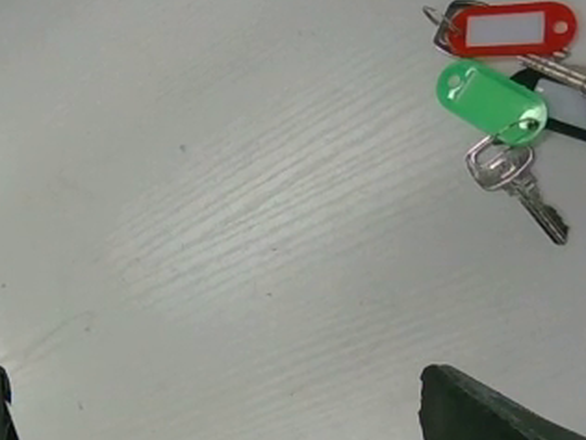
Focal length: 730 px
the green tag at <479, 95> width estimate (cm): 2.3
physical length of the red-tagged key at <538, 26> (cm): 4.8
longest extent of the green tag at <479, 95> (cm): 4.7
